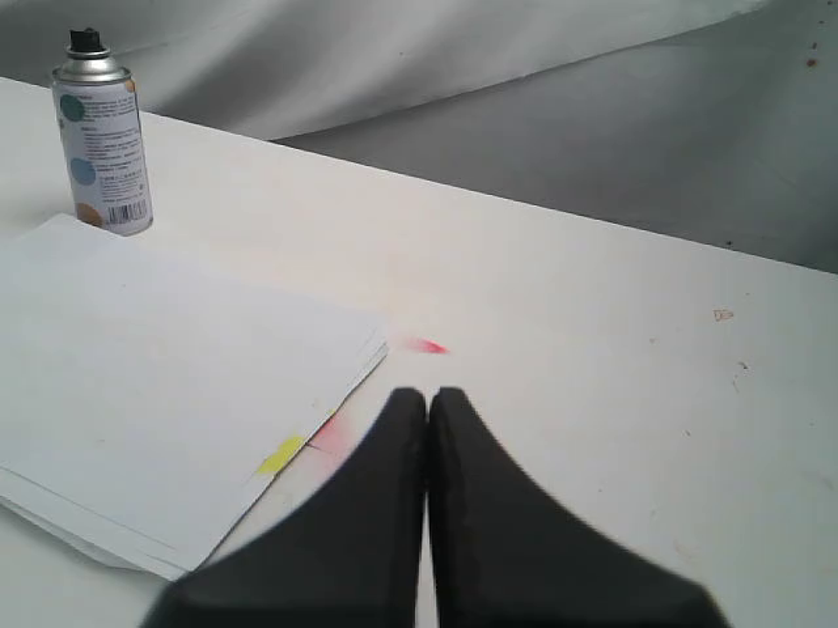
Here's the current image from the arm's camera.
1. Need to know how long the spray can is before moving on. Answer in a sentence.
My estimate is 17.1 centimetres.
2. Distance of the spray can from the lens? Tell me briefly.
Close to 55.5 centimetres.
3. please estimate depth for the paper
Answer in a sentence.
I'd say 39.9 centimetres.
